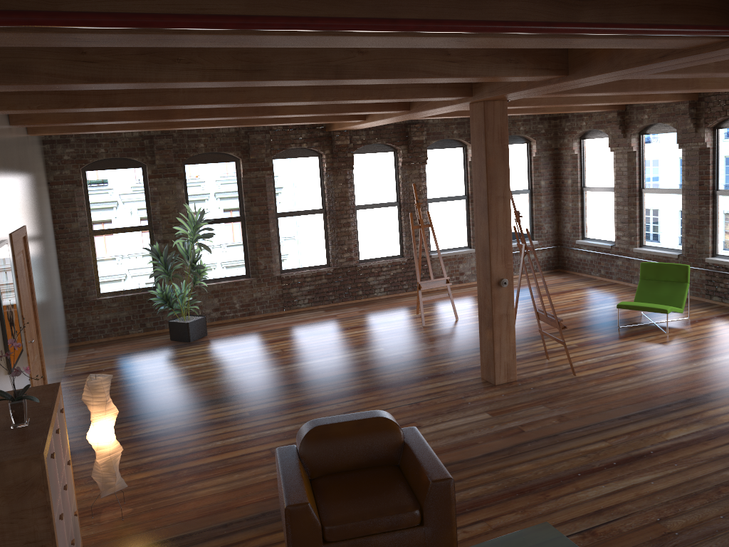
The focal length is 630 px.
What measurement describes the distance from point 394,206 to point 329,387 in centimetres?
520

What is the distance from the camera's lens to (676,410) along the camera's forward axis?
19.7 feet

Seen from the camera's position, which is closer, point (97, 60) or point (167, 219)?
point (97, 60)

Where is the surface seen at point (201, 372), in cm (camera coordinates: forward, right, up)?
(810, -210, -164)

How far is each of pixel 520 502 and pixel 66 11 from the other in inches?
168

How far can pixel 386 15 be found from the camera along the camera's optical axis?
294cm

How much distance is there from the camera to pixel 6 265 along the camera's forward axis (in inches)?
197

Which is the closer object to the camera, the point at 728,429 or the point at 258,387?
the point at 728,429

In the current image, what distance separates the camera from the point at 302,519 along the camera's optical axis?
374cm

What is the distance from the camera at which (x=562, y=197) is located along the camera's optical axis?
42.1 ft

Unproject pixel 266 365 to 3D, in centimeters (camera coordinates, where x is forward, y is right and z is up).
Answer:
(821, -127, -157)

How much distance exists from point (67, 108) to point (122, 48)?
5.06ft

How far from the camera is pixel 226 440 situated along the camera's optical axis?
601cm

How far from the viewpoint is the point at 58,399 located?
400 cm

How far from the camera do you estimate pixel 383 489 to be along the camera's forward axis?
4127 mm

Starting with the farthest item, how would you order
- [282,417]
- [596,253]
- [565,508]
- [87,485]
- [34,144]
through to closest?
[596,253] → [34,144] → [282,417] → [87,485] → [565,508]

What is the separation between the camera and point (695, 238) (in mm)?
9983

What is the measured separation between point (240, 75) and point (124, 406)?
14.9ft

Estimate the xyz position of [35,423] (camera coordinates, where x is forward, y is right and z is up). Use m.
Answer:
(3.55, -1.85, -1.01)

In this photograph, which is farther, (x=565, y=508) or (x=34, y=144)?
(x=34, y=144)

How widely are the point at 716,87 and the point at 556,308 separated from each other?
399 centimetres

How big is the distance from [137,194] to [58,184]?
1.16 meters

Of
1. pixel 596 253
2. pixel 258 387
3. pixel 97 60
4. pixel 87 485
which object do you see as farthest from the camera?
pixel 596 253
